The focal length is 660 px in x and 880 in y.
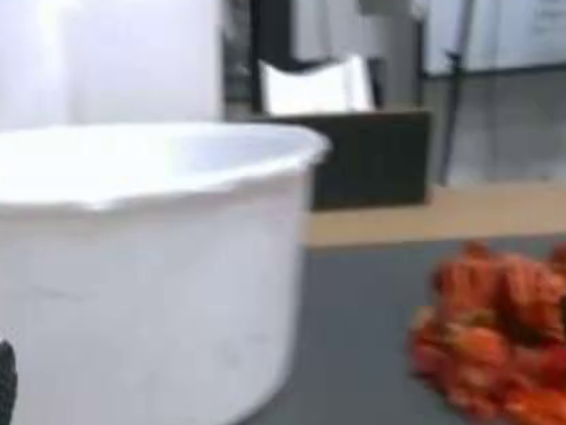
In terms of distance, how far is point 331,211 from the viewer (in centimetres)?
71.3

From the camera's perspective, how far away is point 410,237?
0.601 metres

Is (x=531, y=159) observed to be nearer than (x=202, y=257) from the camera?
No

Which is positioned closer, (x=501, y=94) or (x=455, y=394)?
(x=455, y=394)

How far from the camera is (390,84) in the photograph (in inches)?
109.91

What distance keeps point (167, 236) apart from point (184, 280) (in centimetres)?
1.7

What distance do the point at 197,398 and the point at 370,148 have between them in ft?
1.572

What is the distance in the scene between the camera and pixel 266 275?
0.269m

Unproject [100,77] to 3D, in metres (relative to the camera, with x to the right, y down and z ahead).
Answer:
(-0.209, -0.114, 0.747)

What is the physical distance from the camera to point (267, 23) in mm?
909

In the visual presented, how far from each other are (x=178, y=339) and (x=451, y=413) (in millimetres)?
132

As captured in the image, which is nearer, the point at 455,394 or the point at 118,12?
the point at 455,394

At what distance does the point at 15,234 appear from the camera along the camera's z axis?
221mm

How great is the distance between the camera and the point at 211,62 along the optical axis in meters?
0.754

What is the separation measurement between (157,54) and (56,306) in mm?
542

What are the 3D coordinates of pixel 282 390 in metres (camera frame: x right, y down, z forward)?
(-0.001, 0.066, 0.322)

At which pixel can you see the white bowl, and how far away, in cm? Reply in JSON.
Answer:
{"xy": [107, 287], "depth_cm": 23.2}

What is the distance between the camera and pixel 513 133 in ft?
9.973
